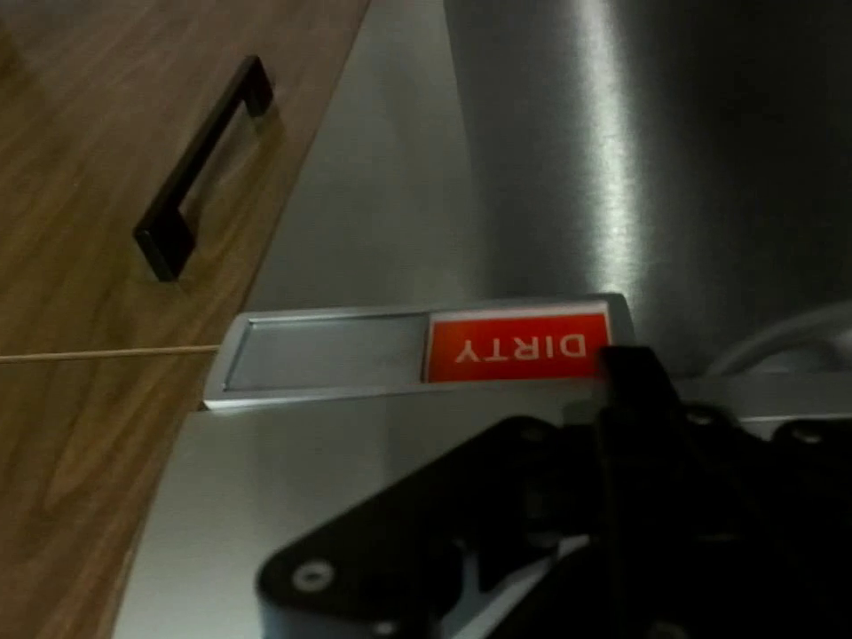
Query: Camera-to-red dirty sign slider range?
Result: I'd estimate 26.2 centimetres.
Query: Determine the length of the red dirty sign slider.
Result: About 7.3 centimetres, I think.
